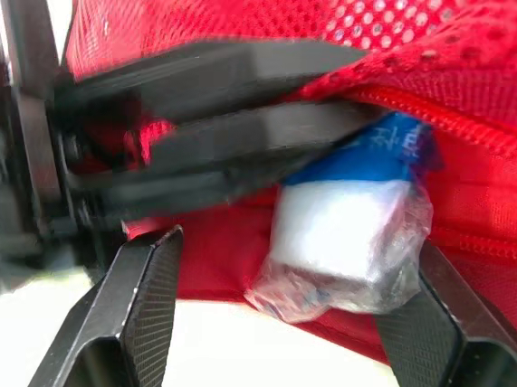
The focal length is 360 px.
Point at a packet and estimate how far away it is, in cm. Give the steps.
Pixel: (346, 226)
Edge pixels: (280, 196), (422, 244)
Span in the image = √((422 − 280)² + (244 − 196)²) = 150 px
Physical span ≈ 3.1 cm
Depth = focal length × physical span / span in the image = 360 × 3.1 / 150 = 7.4 cm
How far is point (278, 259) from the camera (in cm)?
7.9
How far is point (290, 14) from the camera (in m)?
0.097
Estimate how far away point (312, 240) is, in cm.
7.2
